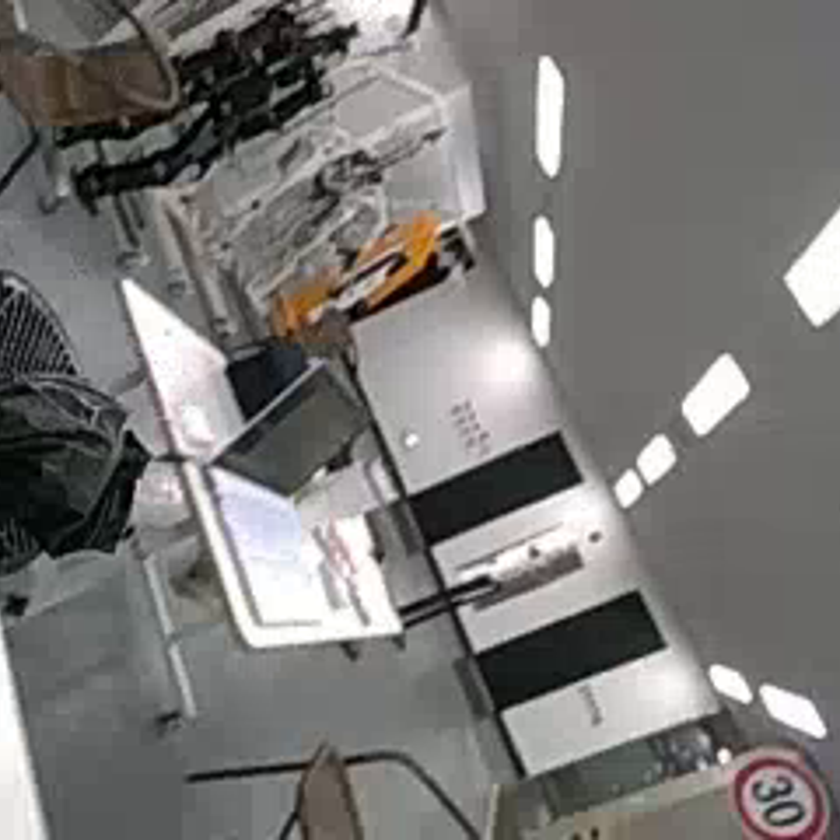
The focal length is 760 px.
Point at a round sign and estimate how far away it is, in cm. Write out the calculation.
Location: (778, 796)
Edges: (733, 796), (824, 796)
Size in pixels = 824 - 733 = 91 px
Physical size ≈ 45.2 cm
Depth = focal length · physical size / size in pixels = 760 · 45.2 / 91 = 377.5 cm
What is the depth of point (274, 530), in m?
1.281
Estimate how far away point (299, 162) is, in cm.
524.7
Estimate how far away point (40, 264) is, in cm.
268.5
